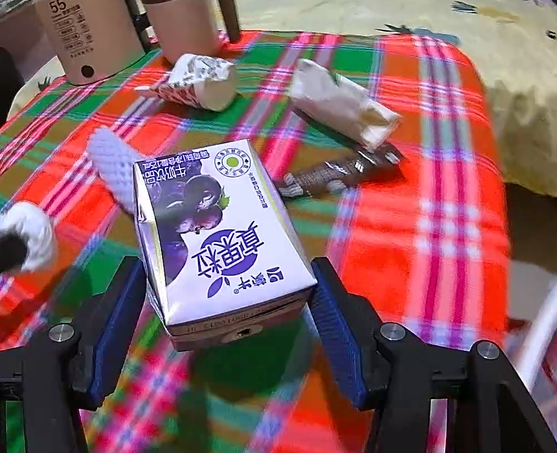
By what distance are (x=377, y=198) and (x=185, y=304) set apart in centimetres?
15.7

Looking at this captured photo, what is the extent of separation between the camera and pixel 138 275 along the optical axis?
0.104m

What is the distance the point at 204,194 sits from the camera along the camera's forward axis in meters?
0.121

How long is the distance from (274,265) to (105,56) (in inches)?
16.91

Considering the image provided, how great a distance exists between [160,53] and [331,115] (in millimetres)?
312

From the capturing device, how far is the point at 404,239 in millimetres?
198

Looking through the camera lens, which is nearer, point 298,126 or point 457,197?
point 457,197

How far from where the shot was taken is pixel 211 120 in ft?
0.969

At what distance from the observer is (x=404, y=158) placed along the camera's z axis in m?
0.219

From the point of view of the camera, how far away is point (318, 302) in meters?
0.107

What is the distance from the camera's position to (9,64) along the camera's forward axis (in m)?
0.806

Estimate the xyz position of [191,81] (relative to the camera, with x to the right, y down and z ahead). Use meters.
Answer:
(-0.074, -0.126, 0.276)

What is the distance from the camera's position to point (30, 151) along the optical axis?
30.7 cm

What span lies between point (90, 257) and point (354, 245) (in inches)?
6.84

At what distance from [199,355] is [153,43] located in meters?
0.473

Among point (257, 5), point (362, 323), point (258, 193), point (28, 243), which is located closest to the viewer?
point (362, 323)

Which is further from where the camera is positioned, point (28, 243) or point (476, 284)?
point (476, 284)

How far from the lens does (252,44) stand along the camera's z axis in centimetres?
38.8

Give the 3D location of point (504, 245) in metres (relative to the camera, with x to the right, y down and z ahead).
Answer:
(0.147, 0.017, 0.189)

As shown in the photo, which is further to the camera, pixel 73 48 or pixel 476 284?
pixel 73 48

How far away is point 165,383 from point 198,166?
113 mm

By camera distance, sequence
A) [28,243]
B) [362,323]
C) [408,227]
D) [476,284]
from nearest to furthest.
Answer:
1. [362,323]
2. [28,243]
3. [476,284]
4. [408,227]

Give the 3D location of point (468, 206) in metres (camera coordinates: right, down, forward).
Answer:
(0.127, -0.009, 0.205)
